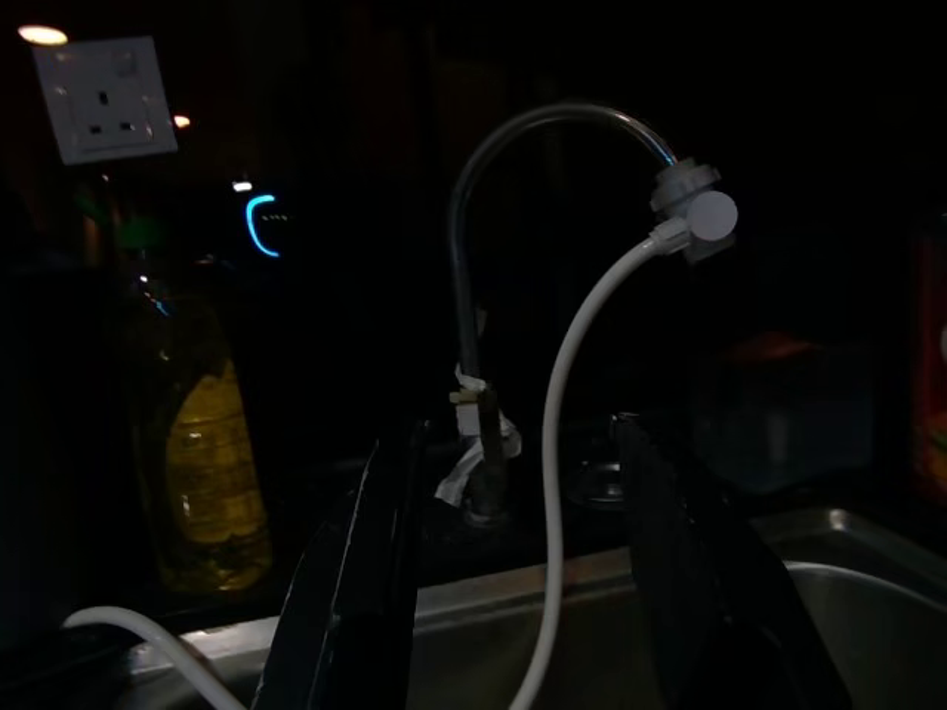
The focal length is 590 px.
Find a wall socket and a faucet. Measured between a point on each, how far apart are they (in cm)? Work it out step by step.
Wall socket: at (104, 92), depth ≈ 42.4 cm
Faucet: at (489, 481), depth ≈ 40.4 cm
Difference in the image plane ≈ 39.1 cm
Depth difference = 42.4 - 40.4 = 2.0 cm
Distance = √(difference in the image plane² + depth difference²) = √(39.1² + 2.0²) = 39.2 cm
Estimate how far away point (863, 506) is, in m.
0.438
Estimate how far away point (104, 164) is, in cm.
43.3
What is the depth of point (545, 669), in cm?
38.9
